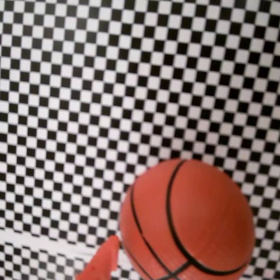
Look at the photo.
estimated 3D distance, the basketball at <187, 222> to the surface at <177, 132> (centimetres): 5.9
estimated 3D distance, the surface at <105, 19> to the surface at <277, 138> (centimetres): 12.9
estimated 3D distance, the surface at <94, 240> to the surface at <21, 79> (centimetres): 12.3
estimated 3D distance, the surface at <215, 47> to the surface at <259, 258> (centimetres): 14.4
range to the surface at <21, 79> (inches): 5.4
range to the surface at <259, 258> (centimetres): 13.8
